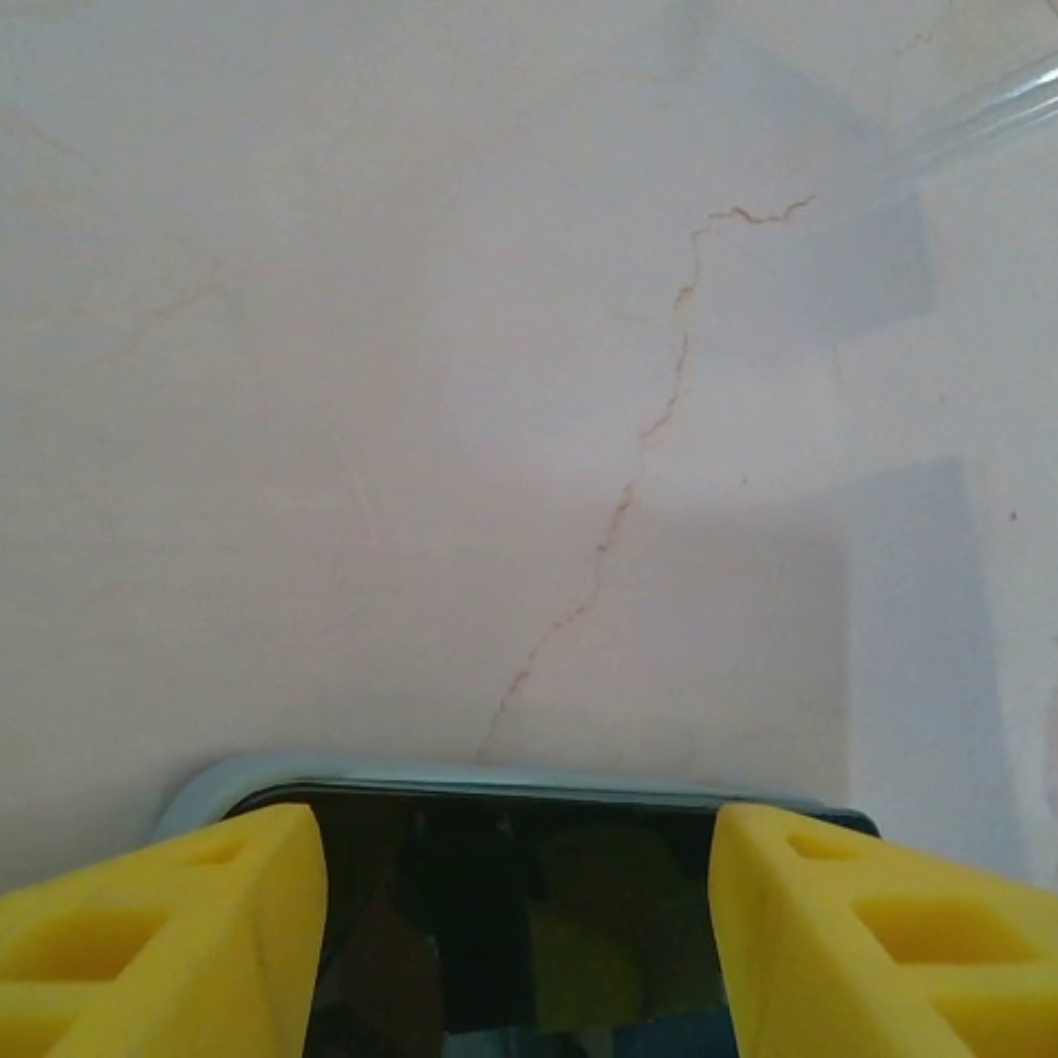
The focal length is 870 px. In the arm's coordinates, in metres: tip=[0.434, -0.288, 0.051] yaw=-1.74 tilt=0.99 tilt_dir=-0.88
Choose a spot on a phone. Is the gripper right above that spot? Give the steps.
Phone: at (519, 926)
Where the gripper would land: (380, 834)
Error right in the image: about 0.024 m
Error up in the image: about -0.014 m
Image right, in the arm's axes = (cos(yaw), sin(yaw)) = (cos(-1.74), sin(-1.74)) = (-0.168, -0.986)
Image up, in the arm's axes = (-sin(yaw), cos(yaw)) = (0.986, -0.168)
Move = error right * image right + error up * image up = 0.024 * (-0.168, -0.986) + (-0.014) * (0.986, -0.168) = (-0.018, -0.021) m
Target = tip + move = (0.434, -0.288) + (-0.018, -0.021) = (0.416, -0.309) m
Length of the move = sqrt((-0.018)^2 + (-0.021)^2) = 0.028 m
Lined up (within 0.02 m)? 0.028 >= 0.02, so no
